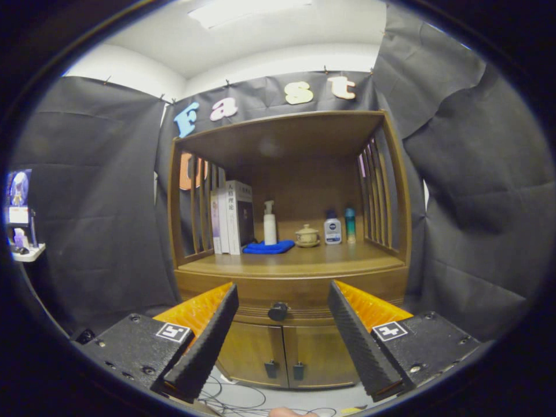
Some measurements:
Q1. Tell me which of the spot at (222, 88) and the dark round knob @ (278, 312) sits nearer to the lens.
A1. The dark round knob @ (278, 312)

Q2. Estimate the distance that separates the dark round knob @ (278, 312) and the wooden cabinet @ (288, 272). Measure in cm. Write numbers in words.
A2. Ten centimetres

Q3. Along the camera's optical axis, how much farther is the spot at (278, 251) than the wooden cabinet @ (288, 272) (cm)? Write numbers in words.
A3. Nineteen centimetres

